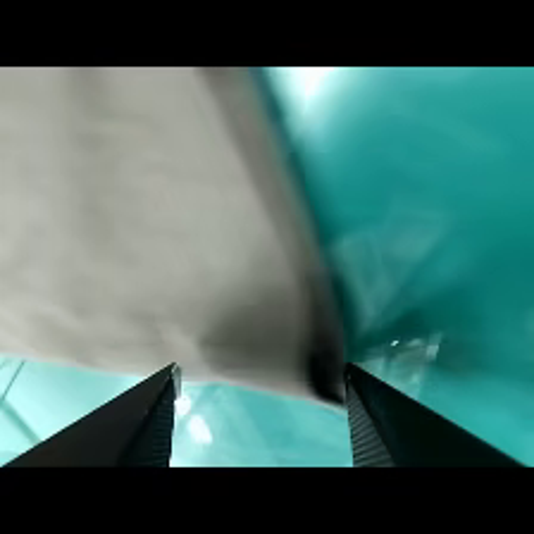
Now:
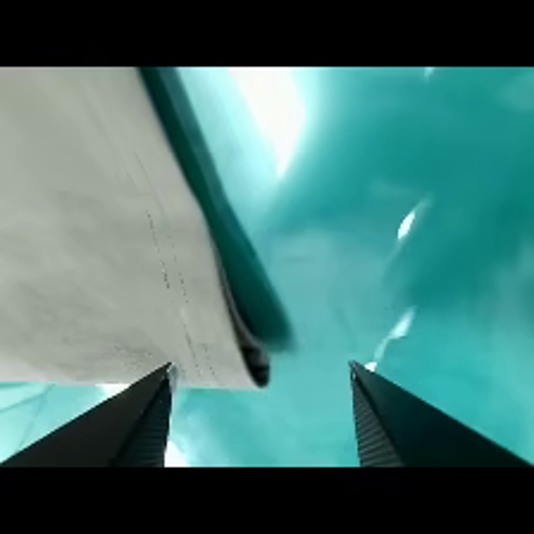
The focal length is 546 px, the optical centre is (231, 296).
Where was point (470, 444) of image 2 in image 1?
on the gripper
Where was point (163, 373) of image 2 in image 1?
on the gripper
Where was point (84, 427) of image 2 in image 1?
on the gripper
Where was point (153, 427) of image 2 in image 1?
on the gripper
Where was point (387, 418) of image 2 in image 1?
on the gripper
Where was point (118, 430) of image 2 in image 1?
on the gripper
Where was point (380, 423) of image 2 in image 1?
on the gripper
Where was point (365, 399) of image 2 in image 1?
on the gripper
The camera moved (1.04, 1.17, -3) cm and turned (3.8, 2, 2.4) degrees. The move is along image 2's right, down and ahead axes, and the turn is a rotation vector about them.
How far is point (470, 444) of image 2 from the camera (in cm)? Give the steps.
Same point in image 1: it moves with the camera, so can't triangulate
Estimated depth ≈ 11.5 cm
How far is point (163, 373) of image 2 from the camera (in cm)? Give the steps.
Same point in image 1: it moves with the camera, so can't triangulate
Estimated depth ≈ 15.7 cm
